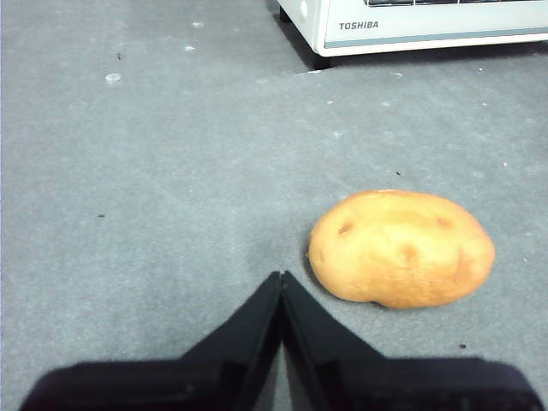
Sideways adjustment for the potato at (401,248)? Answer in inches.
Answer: 2.3 in right
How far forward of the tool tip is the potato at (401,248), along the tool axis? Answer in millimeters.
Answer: approx. 64 mm
